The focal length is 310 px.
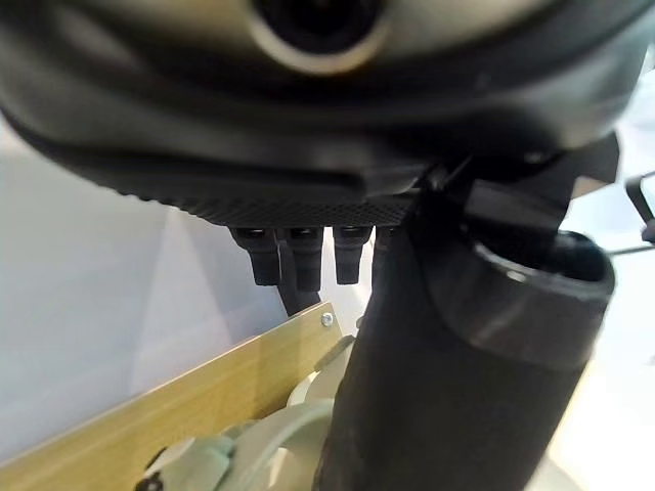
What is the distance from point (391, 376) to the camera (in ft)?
0.233

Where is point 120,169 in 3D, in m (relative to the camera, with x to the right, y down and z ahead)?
(-0.043, -0.017, 0.060)

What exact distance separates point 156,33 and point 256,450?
0.408ft

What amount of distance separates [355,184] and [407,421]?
0.054 m

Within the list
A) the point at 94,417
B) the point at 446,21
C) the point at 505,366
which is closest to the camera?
the point at 446,21

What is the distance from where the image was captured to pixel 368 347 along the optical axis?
0.251ft

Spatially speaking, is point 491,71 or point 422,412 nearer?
point 491,71

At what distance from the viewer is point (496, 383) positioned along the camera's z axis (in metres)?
0.062

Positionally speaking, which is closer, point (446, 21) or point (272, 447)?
point (446, 21)

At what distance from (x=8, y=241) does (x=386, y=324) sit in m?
0.239

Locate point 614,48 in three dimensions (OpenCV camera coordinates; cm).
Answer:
(3.8, -2.9, 4.2)

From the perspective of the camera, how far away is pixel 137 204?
229 millimetres

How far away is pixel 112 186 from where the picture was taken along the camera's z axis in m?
0.064

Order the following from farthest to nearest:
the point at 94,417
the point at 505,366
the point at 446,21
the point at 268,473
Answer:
the point at 94,417, the point at 268,473, the point at 505,366, the point at 446,21

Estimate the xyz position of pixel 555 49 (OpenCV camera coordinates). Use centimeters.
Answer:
(2.8, -2.8, 4.1)

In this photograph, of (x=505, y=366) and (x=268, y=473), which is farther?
(x=268, y=473)

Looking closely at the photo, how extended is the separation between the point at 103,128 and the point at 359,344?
7.0 cm

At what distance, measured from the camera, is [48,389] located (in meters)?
0.182

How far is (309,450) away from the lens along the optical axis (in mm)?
115

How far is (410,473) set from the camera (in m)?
0.073

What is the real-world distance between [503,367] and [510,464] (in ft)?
0.085

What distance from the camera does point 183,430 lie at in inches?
7.25

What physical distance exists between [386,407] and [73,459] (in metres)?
0.192
